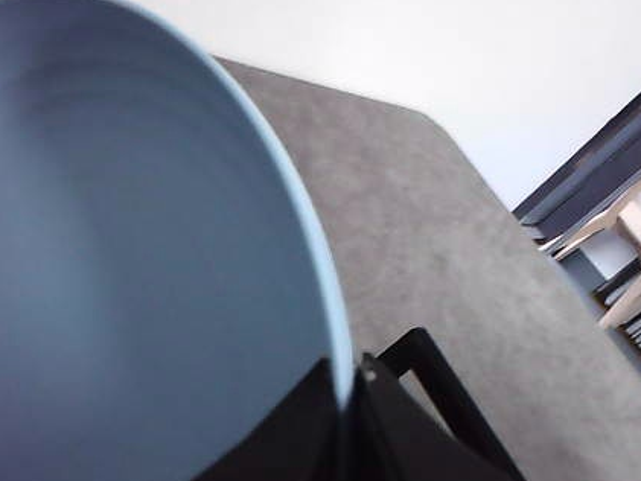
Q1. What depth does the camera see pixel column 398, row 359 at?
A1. 461 millimeters

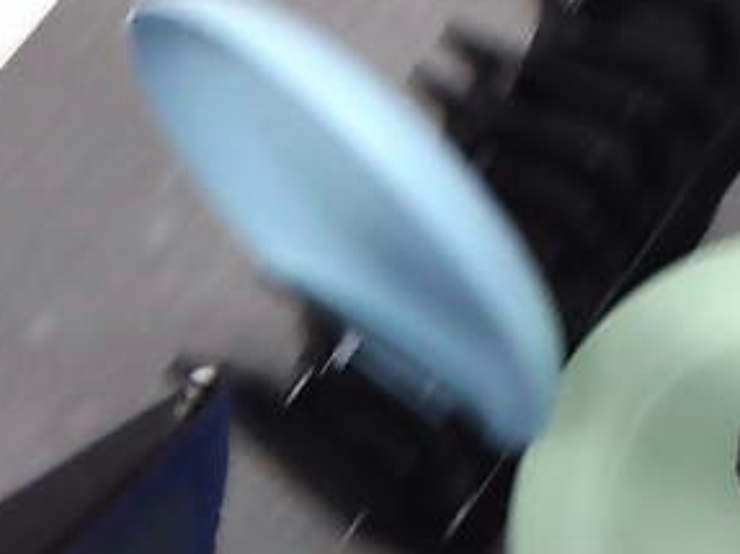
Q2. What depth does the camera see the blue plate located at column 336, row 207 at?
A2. 469 millimeters

